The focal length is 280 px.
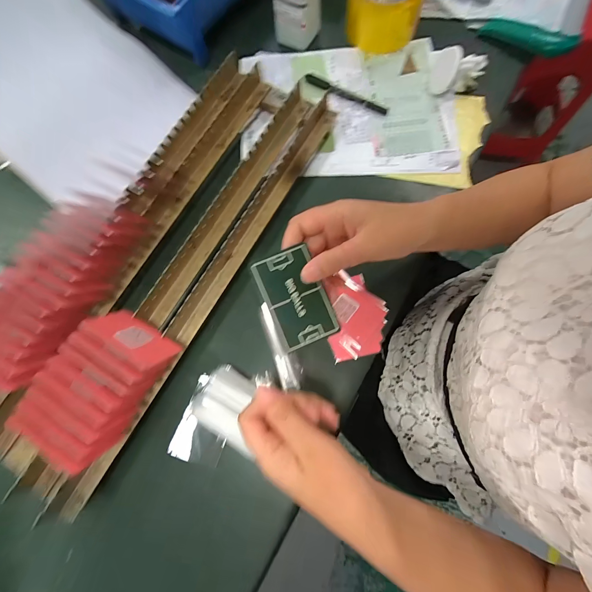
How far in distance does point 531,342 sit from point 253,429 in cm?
22.2

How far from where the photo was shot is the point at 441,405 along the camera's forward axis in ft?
1.156

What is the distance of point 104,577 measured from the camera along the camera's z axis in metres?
0.304

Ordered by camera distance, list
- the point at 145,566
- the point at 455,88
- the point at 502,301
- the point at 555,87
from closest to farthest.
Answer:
1. the point at 502,301
2. the point at 145,566
3. the point at 455,88
4. the point at 555,87

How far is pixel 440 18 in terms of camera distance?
443mm

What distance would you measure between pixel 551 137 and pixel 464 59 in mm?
1003

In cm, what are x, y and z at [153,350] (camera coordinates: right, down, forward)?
(-14.5, 5.6, 28.9)

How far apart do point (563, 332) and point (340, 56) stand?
473 millimetres

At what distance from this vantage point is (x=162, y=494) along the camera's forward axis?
324 millimetres

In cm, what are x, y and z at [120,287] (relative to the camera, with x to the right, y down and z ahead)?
(-21.7, -1.1, 35.1)

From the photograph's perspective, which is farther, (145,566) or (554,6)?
(554,6)

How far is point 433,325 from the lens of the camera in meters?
0.389

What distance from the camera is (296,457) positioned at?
20.7cm

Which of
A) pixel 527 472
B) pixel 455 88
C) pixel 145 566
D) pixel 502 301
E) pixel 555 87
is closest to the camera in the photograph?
pixel 527 472

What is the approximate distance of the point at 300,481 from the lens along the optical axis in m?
0.200

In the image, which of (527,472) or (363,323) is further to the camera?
(363,323)

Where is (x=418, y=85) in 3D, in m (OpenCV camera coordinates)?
(0.182, -0.312, 0.420)

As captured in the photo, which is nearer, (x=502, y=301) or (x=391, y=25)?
(x=502, y=301)

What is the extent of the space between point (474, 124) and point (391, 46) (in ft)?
0.691

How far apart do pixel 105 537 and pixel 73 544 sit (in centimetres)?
3.5

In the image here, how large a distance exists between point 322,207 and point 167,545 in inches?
15.53

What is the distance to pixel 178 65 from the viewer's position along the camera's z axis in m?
0.457

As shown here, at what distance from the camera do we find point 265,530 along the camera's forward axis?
0.303 m
